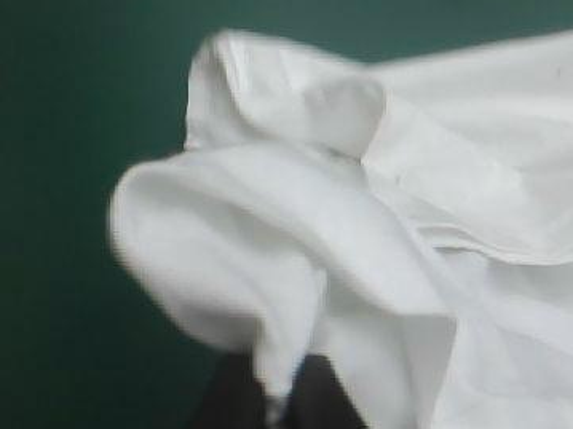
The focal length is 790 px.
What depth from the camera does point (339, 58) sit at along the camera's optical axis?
439 millimetres

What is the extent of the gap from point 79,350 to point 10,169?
0.356ft

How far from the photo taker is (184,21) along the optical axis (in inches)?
17.78

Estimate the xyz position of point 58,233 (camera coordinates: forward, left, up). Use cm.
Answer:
(42.2, 12.2, -1.0)

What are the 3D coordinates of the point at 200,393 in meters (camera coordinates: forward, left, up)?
(0.397, 0.043, -0.090)

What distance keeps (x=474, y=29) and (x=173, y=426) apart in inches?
10.50

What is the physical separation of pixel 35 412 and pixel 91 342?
0.043 m

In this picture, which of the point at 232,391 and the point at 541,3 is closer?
the point at 232,391

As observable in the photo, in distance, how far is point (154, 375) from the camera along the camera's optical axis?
401 millimetres

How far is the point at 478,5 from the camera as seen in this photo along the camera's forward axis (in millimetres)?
442

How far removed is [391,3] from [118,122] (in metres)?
0.167

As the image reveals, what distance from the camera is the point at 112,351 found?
1.329 feet

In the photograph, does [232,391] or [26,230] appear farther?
[26,230]

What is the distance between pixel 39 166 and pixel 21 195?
0.060ft

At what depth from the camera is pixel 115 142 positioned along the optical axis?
0.435 metres

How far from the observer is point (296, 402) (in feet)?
0.330

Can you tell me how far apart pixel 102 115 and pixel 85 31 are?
0.179ft

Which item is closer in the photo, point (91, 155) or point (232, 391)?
point (232, 391)

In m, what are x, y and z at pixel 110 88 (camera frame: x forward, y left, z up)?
(0.444, 0.099, 0.071)

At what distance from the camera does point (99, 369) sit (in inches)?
15.87

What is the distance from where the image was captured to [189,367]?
40.0 cm
